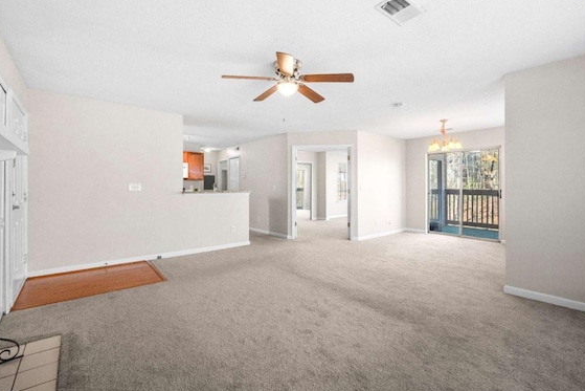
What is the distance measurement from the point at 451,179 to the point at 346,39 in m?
6.04

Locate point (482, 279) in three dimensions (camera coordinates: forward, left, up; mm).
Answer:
(3699, -2422, -1067)

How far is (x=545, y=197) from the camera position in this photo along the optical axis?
3.01 m

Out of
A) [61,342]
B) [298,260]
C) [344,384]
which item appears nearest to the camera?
[344,384]

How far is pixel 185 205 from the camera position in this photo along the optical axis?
4.82m

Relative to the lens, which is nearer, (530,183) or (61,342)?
(61,342)

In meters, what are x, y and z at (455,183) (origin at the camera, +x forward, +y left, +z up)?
(7.14, -4.04, 0.29)

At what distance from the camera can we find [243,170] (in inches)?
317

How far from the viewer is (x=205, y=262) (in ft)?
14.2

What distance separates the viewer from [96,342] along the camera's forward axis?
81.7 inches

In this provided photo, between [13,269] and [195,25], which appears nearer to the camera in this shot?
[195,25]

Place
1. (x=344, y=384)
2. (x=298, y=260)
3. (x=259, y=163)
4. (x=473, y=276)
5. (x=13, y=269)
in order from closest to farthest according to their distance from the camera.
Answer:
(x=344, y=384)
(x=13, y=269)
(x=473, y=276)
(x=298, y=260)
(x=259, y=163)

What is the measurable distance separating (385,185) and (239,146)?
4.27 meters

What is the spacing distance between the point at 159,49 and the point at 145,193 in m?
2.54

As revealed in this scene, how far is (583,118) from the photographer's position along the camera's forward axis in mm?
2806

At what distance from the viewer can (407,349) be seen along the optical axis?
6.81ft

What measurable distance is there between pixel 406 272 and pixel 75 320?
3843mm

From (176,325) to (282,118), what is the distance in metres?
3.89

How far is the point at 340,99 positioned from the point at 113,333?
380 centimetres

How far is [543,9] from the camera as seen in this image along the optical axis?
2.09m

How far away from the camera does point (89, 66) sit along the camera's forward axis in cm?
285

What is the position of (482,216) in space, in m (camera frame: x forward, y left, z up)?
(7.18, -4.72, -0.52)

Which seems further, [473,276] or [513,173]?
[473,276]
